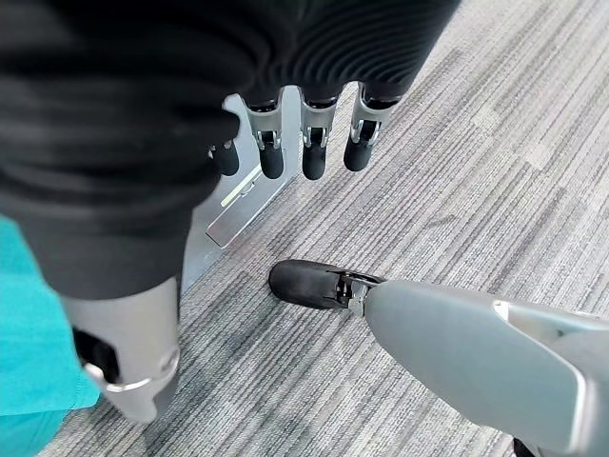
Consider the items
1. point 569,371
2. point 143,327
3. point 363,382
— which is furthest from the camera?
point 363,382

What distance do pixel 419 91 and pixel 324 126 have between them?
0.576 m

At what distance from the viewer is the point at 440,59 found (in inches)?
25.18

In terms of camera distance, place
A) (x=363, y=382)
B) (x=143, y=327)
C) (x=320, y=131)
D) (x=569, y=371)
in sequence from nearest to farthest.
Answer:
(x=143, y=327) → (x=569, y=371) → (x=320, y=131) → (x=363, y=382)

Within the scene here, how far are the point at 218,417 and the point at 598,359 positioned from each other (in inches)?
18.35

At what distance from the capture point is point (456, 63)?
0.639 m

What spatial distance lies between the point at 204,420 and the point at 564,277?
68.9 cm

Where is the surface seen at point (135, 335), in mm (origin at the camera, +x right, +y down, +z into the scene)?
(-34, 20, 66)

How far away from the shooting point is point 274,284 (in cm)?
50.3

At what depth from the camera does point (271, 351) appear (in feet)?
1.576

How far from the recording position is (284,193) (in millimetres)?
544

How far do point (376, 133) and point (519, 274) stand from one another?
56.9 centimetres

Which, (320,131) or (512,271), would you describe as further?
(512,271)

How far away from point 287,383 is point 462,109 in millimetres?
623

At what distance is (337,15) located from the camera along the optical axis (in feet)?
0.208

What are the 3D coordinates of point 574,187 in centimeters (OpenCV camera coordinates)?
(57.3, -11.1, 60.1)

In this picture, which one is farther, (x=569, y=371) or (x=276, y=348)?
(x=276, y=348)

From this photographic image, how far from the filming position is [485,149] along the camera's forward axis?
23.71 inches

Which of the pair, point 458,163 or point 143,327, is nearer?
point 143,327

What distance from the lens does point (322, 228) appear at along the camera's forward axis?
53.2cm

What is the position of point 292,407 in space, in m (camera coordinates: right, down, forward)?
(0.005, 0.255, 0.464)

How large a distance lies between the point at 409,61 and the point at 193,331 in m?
0.479

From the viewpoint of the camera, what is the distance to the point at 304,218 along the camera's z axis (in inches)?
21.00
